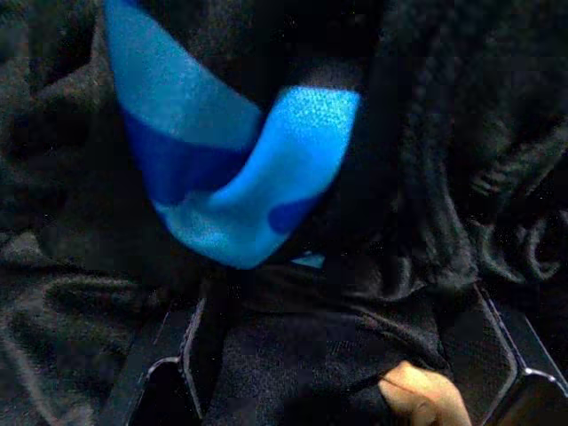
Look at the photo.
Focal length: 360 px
Give me the range from the camera to the surface at 145,316.

81 mm

How much extra distance from the camera does the surface at 258,373 have compared with the blue cloth located at 240,169?

29 mm

Quick one: depth of the surface at 489,198?

60 mm

Depth ordering question: the surface at 209,279 in front of the surface at 180,59 relative to the camera? (Y/N)

N

Would you say the surface at 44,313 or the surface at 104,203 is farther from the camera?

the surface at 44,313

Could you work out the distance between the surface at 258,373 and the blue cloth located at 240,169?

54 mm

Estimate the real-world distance between the surface at 104,203 and the surface at 44,313.

41 mm

I'm wondering how far the surface at 145,316 is from the surface at 489,198.

74 mm

